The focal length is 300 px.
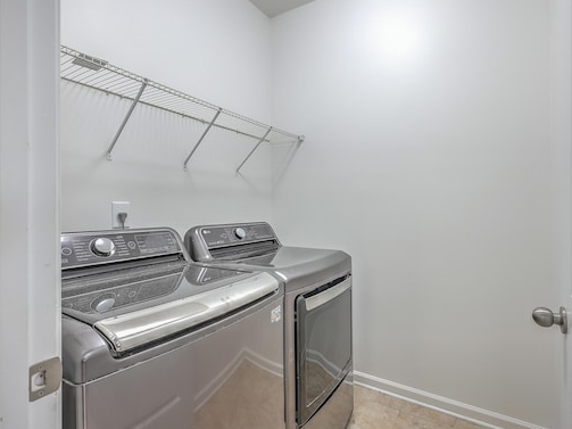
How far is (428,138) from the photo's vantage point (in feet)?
5.85

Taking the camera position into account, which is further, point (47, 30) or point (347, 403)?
point (347, 403)

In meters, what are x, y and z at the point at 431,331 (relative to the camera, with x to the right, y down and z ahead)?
(0.92, 0.74, 1.79)

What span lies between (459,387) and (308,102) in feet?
7.14

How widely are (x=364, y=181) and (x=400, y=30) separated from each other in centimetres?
101

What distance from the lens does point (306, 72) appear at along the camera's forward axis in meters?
2.31

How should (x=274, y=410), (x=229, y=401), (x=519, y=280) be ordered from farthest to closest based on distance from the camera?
1. (x=519, y=280)
2. (x=274, y=410)
3. (x=229, y=401)

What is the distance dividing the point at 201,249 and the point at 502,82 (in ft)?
6.22

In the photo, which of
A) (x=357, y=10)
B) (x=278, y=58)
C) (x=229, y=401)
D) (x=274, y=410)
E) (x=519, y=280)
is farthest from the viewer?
(x=278, y=58)

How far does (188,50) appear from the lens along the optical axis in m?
1.87

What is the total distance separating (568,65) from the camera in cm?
70

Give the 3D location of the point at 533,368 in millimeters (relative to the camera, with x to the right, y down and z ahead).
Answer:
(1334, 824, 1479)

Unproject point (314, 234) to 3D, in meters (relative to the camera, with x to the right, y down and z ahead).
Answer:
(0.23, 0.15, 2.26)

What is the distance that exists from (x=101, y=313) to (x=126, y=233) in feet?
2.18

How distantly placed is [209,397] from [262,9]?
2.64m

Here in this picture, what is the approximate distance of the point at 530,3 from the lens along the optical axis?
146cm

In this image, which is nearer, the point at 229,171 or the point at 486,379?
the point at 486,379

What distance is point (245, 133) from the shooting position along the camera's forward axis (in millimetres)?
2095

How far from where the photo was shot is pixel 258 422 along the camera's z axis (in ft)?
3.49

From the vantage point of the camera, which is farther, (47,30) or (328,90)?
(328,90)

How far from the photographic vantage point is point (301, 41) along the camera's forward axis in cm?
233

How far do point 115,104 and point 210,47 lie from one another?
0.81 meters

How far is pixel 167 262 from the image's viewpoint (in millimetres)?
1469
